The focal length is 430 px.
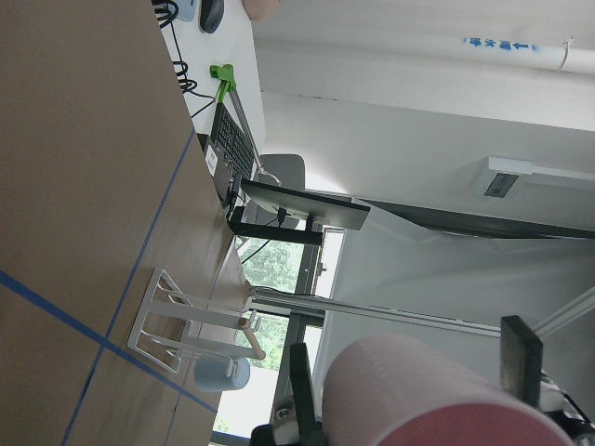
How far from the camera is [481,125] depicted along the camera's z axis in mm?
2283

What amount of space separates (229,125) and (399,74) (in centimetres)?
146.1

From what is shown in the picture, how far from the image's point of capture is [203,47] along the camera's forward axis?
1.031m

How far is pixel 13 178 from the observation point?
0.391 meters

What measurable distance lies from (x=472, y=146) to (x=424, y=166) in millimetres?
322

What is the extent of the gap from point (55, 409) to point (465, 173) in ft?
8.452

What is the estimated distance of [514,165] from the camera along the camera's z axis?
7.997 ft

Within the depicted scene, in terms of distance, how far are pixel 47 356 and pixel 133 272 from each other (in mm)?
186

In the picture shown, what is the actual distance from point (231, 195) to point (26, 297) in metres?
0.866

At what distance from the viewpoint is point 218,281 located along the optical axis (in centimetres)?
108.8

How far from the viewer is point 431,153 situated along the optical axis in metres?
2.548

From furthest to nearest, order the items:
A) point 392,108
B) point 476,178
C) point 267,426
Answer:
point 476,178
point 392,108
point 267,426

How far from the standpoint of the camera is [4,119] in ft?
1.217

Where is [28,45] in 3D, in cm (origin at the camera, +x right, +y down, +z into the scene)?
(-24.1, -16.0, 38.4)

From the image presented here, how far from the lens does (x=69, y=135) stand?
45.7cm

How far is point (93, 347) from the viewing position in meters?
0.562

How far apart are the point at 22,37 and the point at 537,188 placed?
9.294ft

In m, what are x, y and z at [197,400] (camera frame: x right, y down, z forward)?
(-0.246, 0.431, 1.059)

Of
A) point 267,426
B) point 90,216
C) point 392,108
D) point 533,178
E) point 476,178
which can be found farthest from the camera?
point 476,178

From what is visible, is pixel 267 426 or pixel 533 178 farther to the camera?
pixel 533 178

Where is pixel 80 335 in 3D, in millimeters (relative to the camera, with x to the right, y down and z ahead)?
(-267, 136, 530)

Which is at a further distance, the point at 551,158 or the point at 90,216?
the point at 551,158

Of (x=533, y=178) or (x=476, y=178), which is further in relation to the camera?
(x=476, y=178)
